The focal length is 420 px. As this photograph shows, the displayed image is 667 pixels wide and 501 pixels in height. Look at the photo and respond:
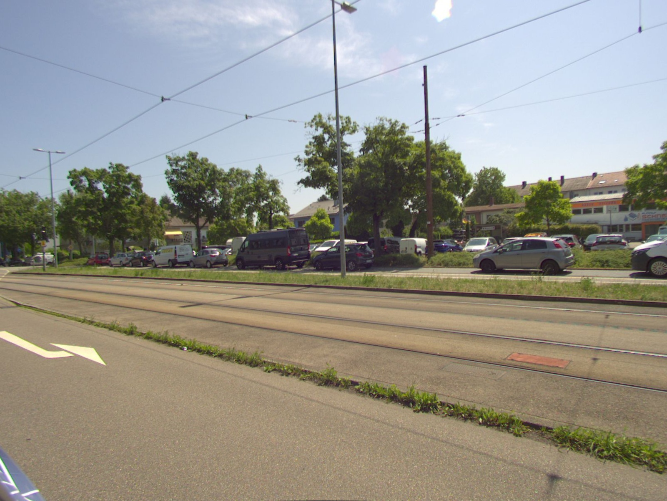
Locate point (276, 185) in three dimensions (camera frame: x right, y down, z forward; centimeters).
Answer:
(-413, -450, 2982)

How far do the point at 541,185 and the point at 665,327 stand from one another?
38.7 m

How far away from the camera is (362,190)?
24253 millimetres

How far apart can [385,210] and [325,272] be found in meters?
5.01

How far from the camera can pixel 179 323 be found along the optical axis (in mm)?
9647

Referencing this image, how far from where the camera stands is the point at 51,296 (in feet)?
58.7

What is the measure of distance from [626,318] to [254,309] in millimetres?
8295

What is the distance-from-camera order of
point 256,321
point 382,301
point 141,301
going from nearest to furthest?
point 256,321 → point 382,301 → point 141,301

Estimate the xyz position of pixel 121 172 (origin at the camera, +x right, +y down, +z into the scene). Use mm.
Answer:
(-26087, -9286, 50590)

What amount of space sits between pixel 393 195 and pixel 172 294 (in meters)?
13.6

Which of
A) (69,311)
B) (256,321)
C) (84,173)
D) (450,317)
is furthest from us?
(84,173)

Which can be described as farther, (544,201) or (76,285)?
(544,201)

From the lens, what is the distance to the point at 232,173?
36.6m

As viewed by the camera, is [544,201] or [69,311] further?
[544,201]

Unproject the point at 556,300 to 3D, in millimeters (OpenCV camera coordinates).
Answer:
(5053, 1097, 9504)

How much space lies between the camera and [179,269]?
36.5 m

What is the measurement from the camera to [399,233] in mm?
52302

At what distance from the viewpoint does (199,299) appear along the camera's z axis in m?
14.1

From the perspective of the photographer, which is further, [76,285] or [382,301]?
[76,285]

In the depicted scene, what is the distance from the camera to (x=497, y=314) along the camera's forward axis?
8.83 metres

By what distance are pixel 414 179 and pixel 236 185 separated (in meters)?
14.4

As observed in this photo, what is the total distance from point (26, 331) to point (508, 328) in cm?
1024

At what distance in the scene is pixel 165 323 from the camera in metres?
9.46
